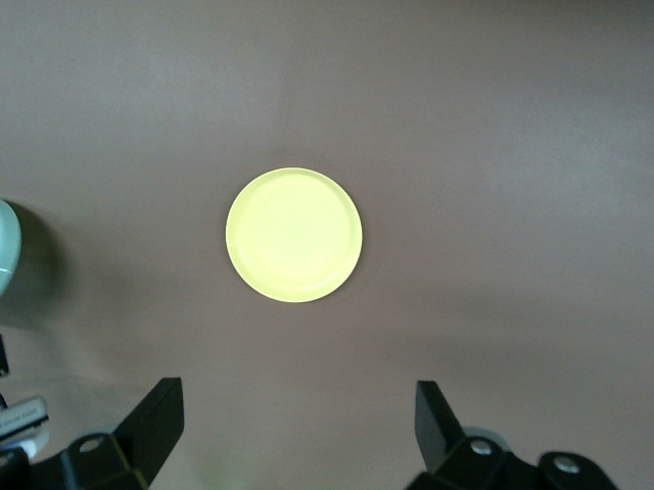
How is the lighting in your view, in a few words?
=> Soft and uneven, with darker corners.
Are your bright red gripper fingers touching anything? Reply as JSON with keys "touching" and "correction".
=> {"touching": false, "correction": "The gripper fingers are black, not bright red."}
Compute the lateral displacement of the yellow plate at (293, 235) from the center of the fingertips. Answer in centimetres.
=> About 3.5 centimeters left, I think.
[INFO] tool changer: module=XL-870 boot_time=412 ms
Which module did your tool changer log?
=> The log gives the module as XL-870.
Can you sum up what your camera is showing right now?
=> I see a round, pale yellow plate-like disc on a plain greyish surface, with part of a light blue object at the left edge and my gripper's fingers at the bottom.
